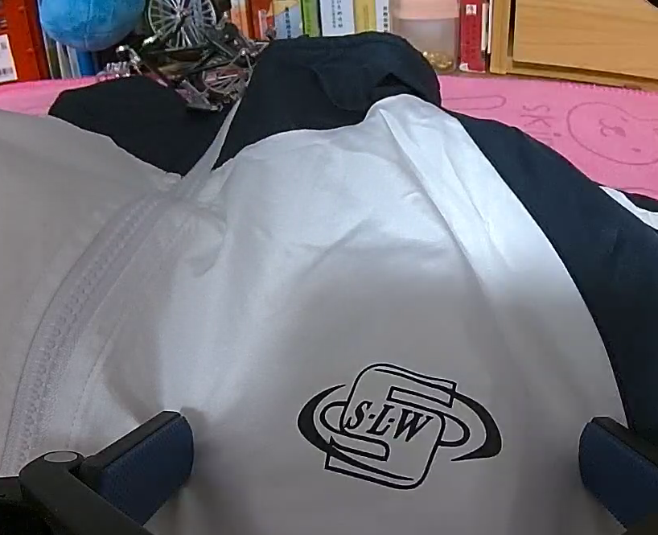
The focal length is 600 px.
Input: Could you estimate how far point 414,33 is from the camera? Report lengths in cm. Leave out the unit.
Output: 39.5
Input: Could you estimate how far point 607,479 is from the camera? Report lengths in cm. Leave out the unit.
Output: 10.2
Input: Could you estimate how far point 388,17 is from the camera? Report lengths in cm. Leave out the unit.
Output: 42.8
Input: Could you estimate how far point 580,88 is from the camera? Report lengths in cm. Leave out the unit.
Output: 35.3
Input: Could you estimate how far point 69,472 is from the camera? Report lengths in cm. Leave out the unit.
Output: 8.4
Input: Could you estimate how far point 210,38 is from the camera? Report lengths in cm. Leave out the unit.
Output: 37.6
